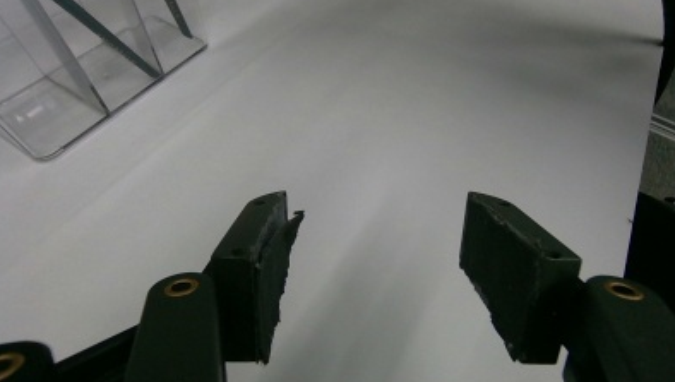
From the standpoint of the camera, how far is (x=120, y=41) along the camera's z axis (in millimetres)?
200

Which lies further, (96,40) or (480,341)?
(96,40)

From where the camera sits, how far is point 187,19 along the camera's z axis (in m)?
0.231

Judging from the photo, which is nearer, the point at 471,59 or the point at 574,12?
the point at 471,59

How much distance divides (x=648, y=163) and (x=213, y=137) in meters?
1.243

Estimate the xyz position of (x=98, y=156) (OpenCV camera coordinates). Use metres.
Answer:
(-0.130, -0.019, 0.204)

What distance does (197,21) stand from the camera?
240 mm

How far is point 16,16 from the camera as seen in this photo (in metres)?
0.157

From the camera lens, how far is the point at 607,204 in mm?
210

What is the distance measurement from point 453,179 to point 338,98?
0.291 ft

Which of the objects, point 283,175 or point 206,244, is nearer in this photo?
point 206,244

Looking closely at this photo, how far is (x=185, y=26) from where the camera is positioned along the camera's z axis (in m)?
0.233

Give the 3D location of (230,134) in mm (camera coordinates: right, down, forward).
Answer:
(-62, -33, 219)

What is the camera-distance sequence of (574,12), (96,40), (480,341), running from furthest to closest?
(574,12) > (96,40) > (480,341)

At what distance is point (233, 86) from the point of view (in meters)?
0.240

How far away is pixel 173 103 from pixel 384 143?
0.130 meters

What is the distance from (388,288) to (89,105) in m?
0.187

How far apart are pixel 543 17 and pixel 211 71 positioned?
27.2cm

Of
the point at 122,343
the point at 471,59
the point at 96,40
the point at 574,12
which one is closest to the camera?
the point at 122,343

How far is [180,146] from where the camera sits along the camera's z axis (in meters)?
0.211

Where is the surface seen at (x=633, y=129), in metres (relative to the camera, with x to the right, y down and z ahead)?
(0.199, -0.042, 0.245)

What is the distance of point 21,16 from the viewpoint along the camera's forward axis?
0.520 feet

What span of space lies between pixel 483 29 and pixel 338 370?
0.272m
